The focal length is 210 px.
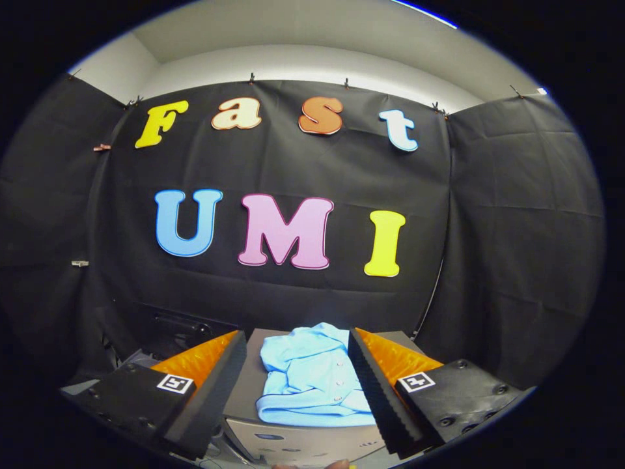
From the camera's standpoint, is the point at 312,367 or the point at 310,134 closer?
the point at 312,367

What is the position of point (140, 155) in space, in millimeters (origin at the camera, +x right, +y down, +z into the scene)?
(-850, -475, 741)

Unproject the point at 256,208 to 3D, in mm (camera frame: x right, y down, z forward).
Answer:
(-213, -117, 790)

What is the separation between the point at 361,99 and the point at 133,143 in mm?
1235

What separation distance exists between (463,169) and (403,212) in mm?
439

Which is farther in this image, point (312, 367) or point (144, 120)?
point (144, 120)

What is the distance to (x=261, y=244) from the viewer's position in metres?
0.787

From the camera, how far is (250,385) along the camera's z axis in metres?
0.237

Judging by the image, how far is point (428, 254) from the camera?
0.854 metres

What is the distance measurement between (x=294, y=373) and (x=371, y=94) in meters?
1.316

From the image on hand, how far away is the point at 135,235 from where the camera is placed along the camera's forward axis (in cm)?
72.4

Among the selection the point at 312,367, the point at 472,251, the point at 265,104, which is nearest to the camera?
the point at 312,367

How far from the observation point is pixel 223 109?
792 mm

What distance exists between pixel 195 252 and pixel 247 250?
21.7cm

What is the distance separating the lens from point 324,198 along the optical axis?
818mm

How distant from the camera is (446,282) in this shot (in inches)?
32.13

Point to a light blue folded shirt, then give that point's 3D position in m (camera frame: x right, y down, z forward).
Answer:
(310, 378), at (0.001, 0.239, 0.244)

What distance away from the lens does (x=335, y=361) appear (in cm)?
28.3

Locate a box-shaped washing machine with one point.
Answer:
[252,371]

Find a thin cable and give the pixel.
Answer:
[431,293]
